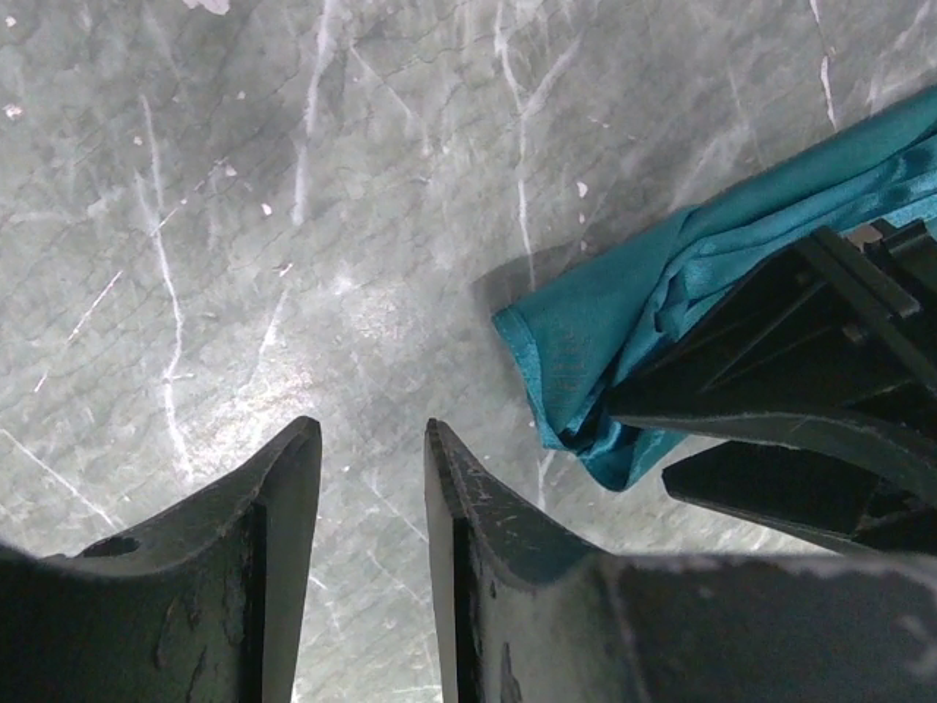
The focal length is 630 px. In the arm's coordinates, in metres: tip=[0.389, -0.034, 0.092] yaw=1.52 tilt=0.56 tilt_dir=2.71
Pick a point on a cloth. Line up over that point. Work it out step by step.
Cloth: pixel (921, 161)
Spot straight below the gripper: (328, 321)
Gap right in the picture: about 0.227 m
Gap up in the picture: about 0.055 m
Picture right, in the arm's axes = (cos(yaw), sin(yaw)) = (cos(1.52), sin(1.52)) = (0.051, 0.999)
Picture up, in the arm's axes = (-sin(yaw), cos(yaw)) = (-0.999, 0.051)
Move = gap right * picture right + gap up * picture up = 0.227 * (0.051, 0.999) + 0.055 * (-0.999, 0.051) = (-0.043, 0.230) m
Goal = tip + move = (0.389, -0.034) + (-0.043, 0.230) = (0.346, 0.196) m
Length of the move = sqrt((-0.043)^2 + 0.230^2) = 0.234 m
Already lined up (within 0.02 m)? 0.234 >= 0.02, so no
